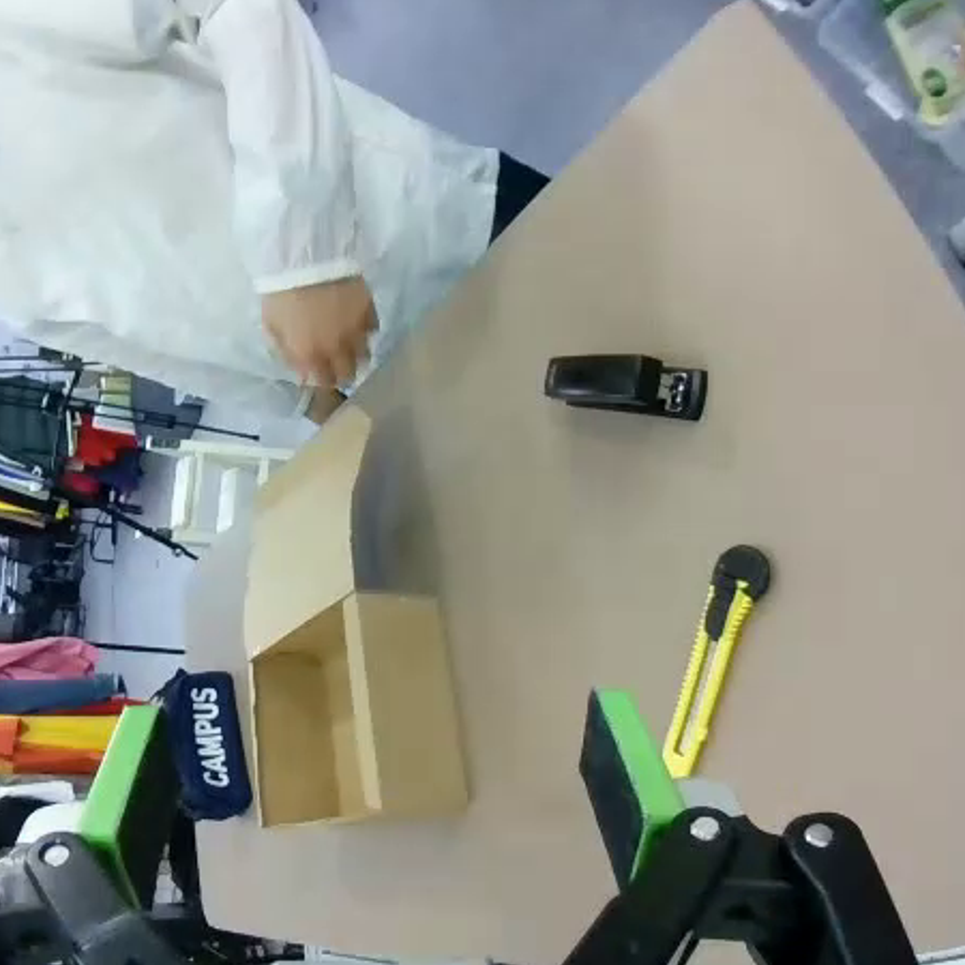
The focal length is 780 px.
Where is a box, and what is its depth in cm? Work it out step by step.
Position in the image: (333, 740)
Endpoints: (317, 436), (365, 819)
Apparent size = √((365 - 317)² + (819 - 436)²) = 386 px
True size ≈ 39.3 cm
Distance = focal length × true size / apparent size = 780 × 39.3 / 386 = 79.4 cm
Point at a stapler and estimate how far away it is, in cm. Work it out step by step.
Position in the image: (644, 387)
Endpoints: (622, 410), (629, 355)
Apparent size = √((629 - 622)² + (410 - 355)²) = 55 px
True size ≈ 3.5 cm
Distance = focal length × true size / apparent size = 780 × 3.5 / 55 = 49.6 cm
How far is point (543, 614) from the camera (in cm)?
55.5
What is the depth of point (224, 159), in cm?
65.6
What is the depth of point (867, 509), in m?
0.345
